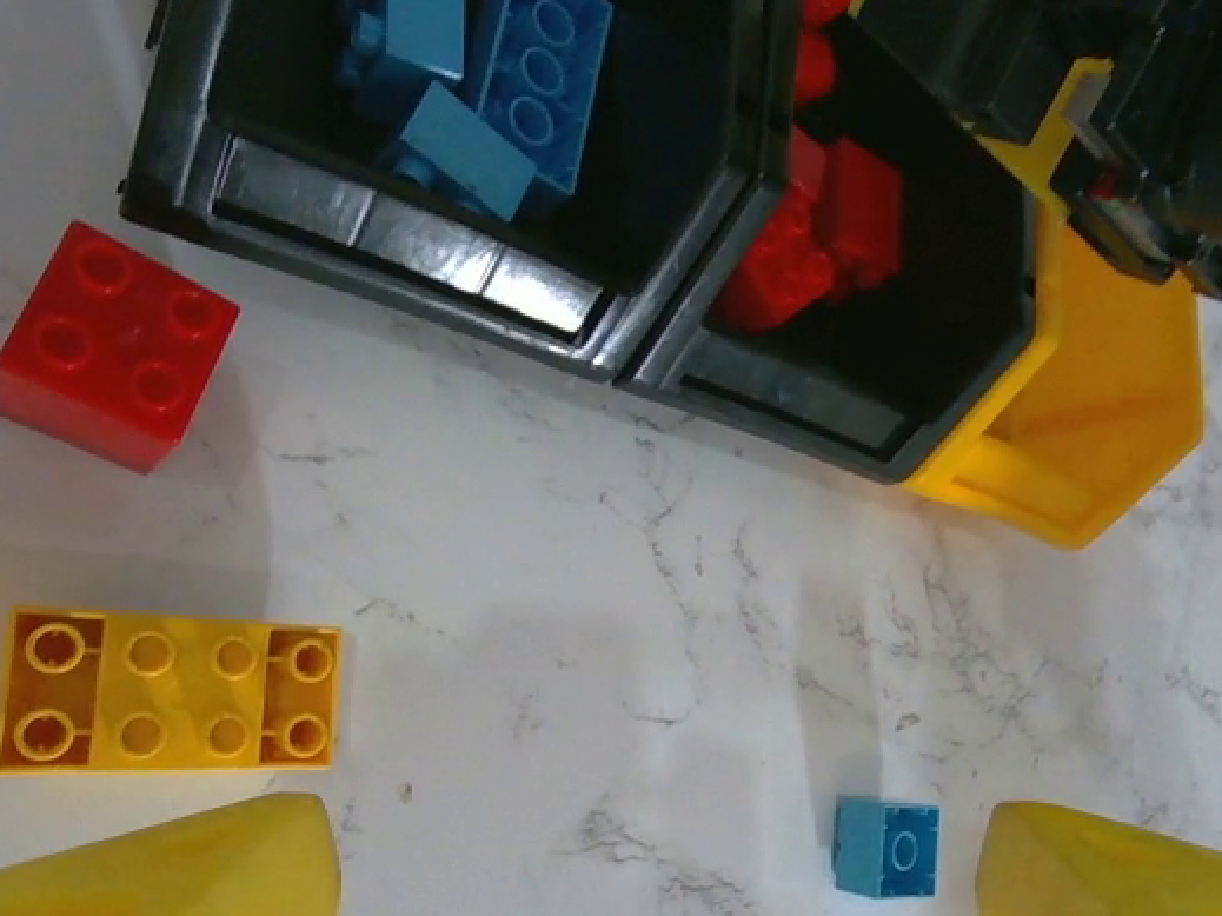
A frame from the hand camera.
- If y counts upward from the bottom of the image, does min(y of the blue lego near (x=884, y=855), y of the blue brick near (x=446, y=149)) equal the y of the blue lego near (x=884, y=855)?
- Yes.
- In 'from the camera, the blue lego near (x=884, y=855) is on the ___ of the blue brick near (x=446, y=149)', which option is incorrect, right or left?
- Left.
